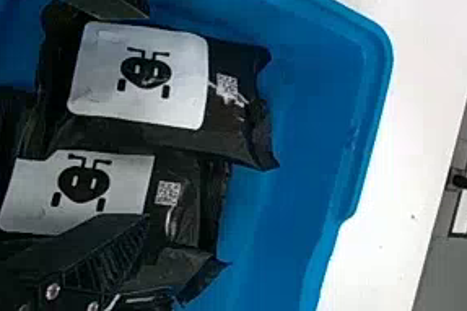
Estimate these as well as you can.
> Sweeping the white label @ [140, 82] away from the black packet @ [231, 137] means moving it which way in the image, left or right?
Left
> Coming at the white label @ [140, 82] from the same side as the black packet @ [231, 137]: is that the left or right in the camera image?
Right
